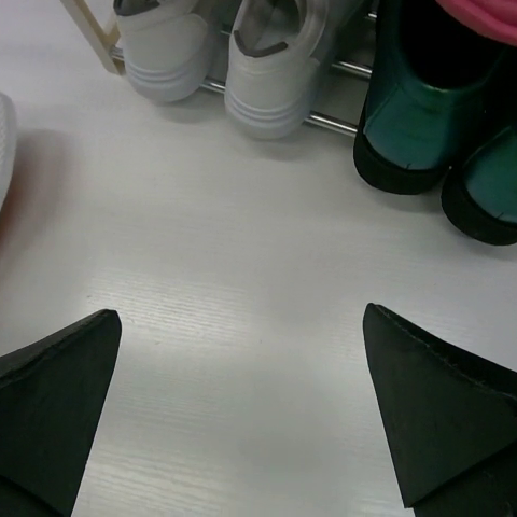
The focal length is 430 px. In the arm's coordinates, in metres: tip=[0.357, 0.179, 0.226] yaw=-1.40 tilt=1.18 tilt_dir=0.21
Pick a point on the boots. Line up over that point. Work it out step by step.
Boots: at (447, 152)
Where the gripper would land: (278, 361)
Offset right in the picture: about 0.120 m
Offset up in the picture: about 0.122 m
Picture right, in the arm's axes = (cos(yaw), sin(yaw)) = (cos(-1.40), sin(-1.40)) = (0.170, -0.985)
Picture up, in the arm's axes = (-sin(yaw), cos(yaw)) = (0.985, 0.170)
Move = offset right * picture right + offset up * picture up = 0.120 * (0.170, -0.985) + 0.122 * (0.985, 0.170) = (0.141, -0.097) m
Target = tip + move = (0.357, 0.179) + (0.141, -0.097) = (0.498, 0.082) m
Length of the move = sqrt(0.141^2 + (-0.097)^2) = 0.171 m
Lined up before the move (within 0.02 m)? 0.171 >= 0.02, so no
